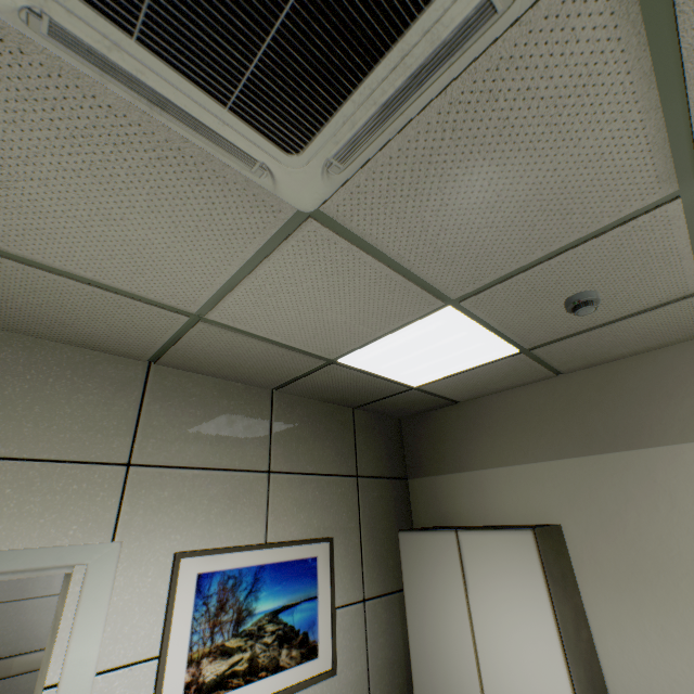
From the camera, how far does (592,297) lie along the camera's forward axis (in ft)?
6.07

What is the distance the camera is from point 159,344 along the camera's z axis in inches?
86.3

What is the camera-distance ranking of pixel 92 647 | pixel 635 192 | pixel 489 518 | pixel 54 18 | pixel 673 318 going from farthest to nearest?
pixel 489 518
pixel 673 318
pixel 92 647
pixel 635 192
pixel 54 18

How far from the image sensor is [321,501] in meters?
3.02

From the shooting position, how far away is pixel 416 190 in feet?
4.06

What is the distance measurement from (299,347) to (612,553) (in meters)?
2.70

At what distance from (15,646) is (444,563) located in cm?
452

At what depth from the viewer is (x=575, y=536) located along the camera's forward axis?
8.85 feet

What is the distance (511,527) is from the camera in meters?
2.60

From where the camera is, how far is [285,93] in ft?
2.86

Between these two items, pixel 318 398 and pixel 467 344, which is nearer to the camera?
pixel 467 344

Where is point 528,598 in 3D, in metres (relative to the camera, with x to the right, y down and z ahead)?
(1.21, 1.68, 2.32)

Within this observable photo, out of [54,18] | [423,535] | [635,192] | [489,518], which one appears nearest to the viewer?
[54,18]

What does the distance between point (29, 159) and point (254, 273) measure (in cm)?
81

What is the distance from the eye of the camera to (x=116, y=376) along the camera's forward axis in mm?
2266

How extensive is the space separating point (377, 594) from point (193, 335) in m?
2.76

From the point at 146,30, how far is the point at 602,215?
5.23 ft

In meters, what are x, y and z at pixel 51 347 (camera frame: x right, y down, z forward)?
(-1.77, 0.00, 2.08)

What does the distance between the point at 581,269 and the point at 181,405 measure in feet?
8.50

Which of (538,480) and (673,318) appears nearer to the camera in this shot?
(673,318)

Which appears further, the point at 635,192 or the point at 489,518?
the point at 489,518

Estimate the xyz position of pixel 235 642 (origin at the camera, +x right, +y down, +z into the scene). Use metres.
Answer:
(-0.70, 1.87, 2.20)

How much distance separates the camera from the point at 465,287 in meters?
1.79
